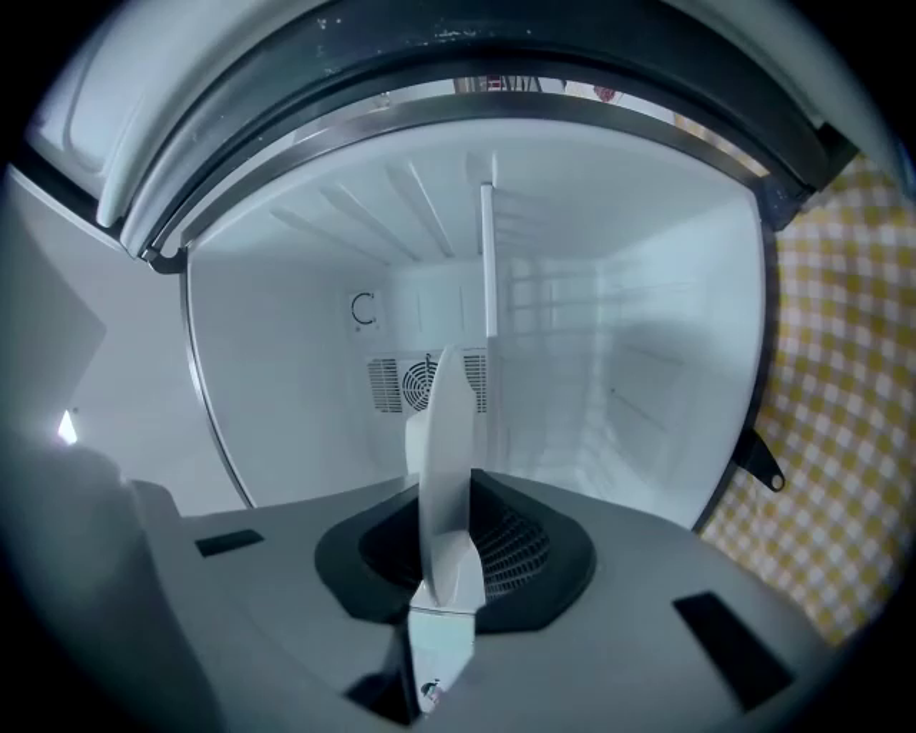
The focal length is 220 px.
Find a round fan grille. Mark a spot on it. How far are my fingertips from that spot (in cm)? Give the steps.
Where the fingertips would meet: pixel (443, 468), depth ≈ 10.7 cm
Round fan grille: pixel (418, 378), depth ≈ 31.0 cm
Forward = object depth − fingertip depth = 31.0 − 10.7 = 20.3 cm
Right of the fingertips ≈ -4.9 cm
Down from the fingertips ≈ -3.5 cm
Straight-line distance = √(forward² + right² + down²) = √(20.3² + (-4.9)² + (-3.5)²) = 21.2 cm
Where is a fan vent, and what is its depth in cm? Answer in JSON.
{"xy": [382, 370], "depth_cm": 31.6}
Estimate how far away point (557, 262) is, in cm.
25.0
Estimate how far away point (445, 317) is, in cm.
28.6
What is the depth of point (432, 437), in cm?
9.0
